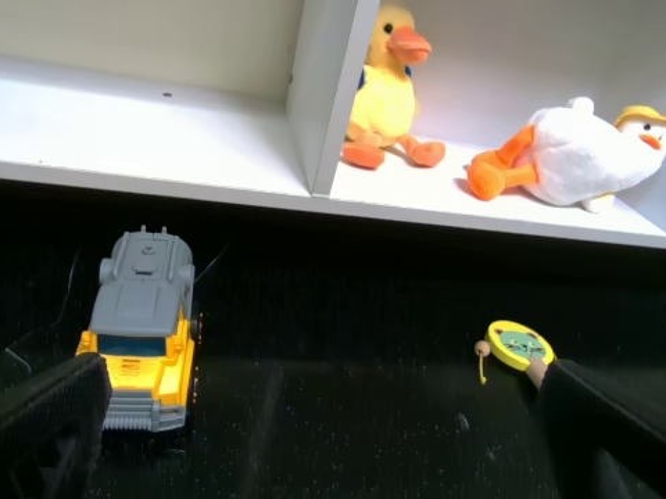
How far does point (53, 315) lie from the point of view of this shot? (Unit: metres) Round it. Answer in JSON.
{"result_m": 0.28}

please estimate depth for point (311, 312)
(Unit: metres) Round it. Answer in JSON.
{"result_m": 0.34}

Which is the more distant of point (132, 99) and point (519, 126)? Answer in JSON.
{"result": "point (519, 126)"}

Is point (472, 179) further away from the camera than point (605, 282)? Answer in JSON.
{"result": false}

